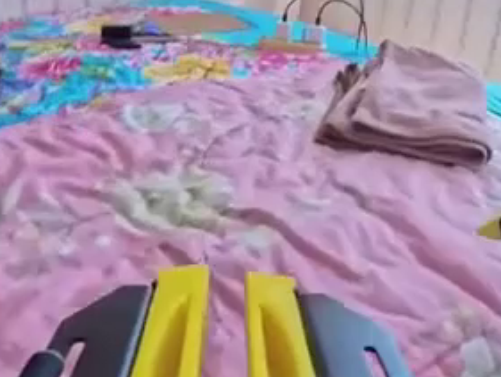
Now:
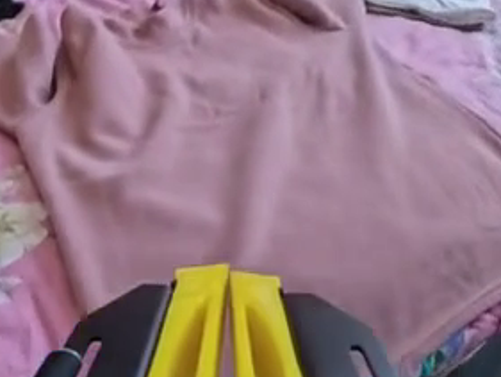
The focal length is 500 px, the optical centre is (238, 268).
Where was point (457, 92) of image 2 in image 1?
[446, 236]
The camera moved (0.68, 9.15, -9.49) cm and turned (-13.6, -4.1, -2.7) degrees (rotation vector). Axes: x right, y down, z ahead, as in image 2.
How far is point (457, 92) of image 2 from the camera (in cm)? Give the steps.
Same point in image 1: (446, 236)
Lens distortion: too large to triangulate
Estimated depth ≈ 62.9 cm
